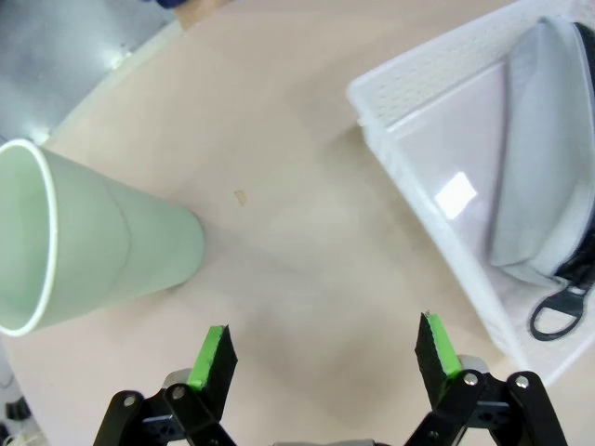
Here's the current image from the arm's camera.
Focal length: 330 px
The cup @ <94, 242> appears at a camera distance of 12.7 centimeters.
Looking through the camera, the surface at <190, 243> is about 23.4 centimeters away.
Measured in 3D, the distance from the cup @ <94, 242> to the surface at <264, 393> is 18.0 centimeters.
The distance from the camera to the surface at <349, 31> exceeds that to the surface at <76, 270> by 14.3 centimeters.
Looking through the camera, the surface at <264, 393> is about 24.6 centimeters away.
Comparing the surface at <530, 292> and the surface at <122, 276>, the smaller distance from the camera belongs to the surface at <122, 276>.
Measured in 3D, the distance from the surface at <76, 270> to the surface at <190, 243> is 11.7 centimeters.
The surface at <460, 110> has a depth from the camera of 24.0 centimeters.
